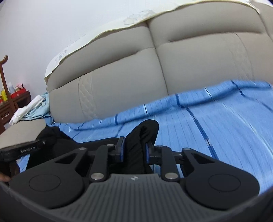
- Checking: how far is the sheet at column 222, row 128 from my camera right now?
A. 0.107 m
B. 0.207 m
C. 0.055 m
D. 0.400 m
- B
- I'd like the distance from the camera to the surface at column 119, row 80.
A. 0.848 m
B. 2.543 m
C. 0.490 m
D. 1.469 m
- C
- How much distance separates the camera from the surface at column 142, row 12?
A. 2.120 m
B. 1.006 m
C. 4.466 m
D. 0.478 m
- D
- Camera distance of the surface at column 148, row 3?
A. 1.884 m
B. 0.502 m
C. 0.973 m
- B
